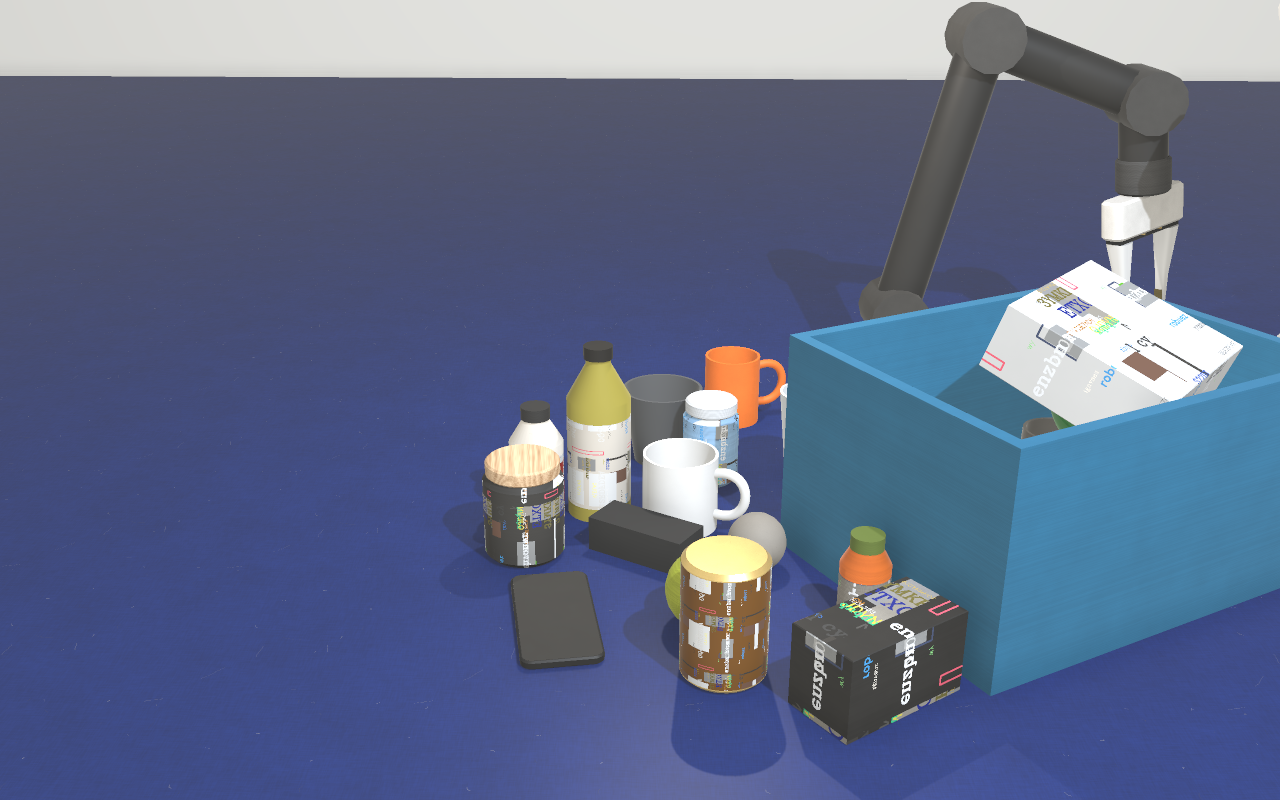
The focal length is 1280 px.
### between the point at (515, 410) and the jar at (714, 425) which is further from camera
the point at (515, 410)

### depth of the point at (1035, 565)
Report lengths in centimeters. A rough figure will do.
101 centimetres

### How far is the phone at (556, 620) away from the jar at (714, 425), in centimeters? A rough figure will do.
33 centimetres

